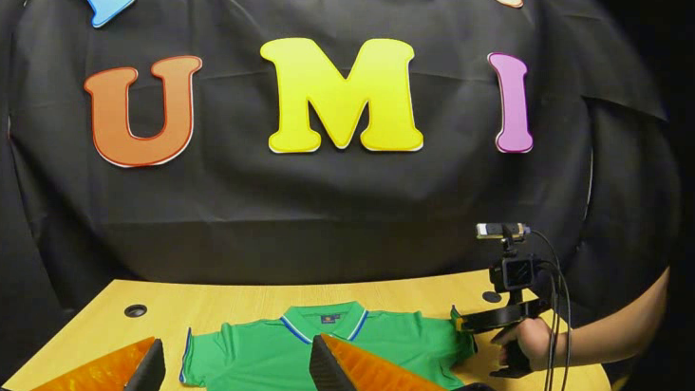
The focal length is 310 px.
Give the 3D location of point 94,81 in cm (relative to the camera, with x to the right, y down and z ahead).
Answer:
(-58.1, -35.6, 50.9)

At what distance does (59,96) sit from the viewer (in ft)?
1.550

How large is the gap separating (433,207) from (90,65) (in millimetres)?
950

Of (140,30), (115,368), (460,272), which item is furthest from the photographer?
(460,272)

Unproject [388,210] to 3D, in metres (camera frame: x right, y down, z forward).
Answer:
(0.096, 0.036, 0.697)

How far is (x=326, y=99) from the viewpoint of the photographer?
0.626m

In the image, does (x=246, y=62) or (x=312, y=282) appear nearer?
(x=246, y=62)

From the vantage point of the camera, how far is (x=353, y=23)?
0.609 metres

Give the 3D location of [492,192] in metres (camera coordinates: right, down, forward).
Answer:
(0.367, -0.018, 0.697)

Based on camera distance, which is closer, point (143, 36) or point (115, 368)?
point (115, 368)

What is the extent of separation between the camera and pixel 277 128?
623 millimetres

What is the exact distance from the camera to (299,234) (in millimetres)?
673

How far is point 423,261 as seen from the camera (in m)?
0.747

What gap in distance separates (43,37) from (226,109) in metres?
0.631

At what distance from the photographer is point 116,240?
23.16 inches

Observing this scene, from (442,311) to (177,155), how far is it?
0.700 meters

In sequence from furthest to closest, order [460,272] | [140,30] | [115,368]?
[460,272]
[140,30]
[115,368]

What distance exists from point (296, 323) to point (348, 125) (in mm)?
470

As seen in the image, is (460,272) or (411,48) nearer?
(411,48)

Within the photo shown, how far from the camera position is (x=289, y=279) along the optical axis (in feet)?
2.289

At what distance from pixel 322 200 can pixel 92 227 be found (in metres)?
0.588

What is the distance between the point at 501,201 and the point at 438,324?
1.268 feet

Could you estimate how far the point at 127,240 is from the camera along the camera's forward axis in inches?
23.45
